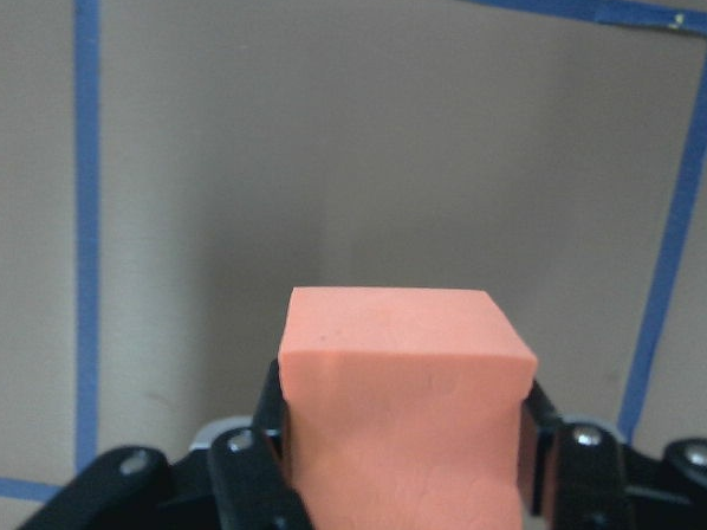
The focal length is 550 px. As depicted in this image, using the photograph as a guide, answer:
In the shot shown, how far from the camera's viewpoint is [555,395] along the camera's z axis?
248 mm

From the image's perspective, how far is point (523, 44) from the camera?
0.214m

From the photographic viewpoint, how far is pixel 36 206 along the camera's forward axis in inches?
9.08

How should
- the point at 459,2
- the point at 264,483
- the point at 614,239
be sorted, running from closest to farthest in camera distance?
the point at 264,483, the point at 459,2, the point at 614,239

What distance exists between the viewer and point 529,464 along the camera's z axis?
127 mm

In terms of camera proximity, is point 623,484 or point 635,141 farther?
point 635,141

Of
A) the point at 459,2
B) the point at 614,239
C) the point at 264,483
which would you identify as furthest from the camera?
the point at 614,239

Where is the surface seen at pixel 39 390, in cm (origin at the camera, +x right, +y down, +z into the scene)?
(-14.1, 5.6, 24.9)

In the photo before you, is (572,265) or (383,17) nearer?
(383,17)

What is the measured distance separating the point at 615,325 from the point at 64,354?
0.242 m

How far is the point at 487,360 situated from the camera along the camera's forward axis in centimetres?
13.3

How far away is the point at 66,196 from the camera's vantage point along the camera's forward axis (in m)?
0.230

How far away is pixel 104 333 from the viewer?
0.243 m

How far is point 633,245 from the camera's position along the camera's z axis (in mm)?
232

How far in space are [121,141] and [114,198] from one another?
0.077 feet

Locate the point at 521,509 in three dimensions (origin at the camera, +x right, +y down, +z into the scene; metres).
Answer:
(0.043, 0.062, 0.140)

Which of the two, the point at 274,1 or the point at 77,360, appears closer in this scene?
the point at 274,1

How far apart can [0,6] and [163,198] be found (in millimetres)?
95

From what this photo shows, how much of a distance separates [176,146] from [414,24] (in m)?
0.106

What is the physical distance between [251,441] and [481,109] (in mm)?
163

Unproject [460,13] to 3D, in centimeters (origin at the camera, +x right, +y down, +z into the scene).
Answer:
(4.1, -9.7, 21.2)

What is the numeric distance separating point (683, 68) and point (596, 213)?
6.5 centimetres

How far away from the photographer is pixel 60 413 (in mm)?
252
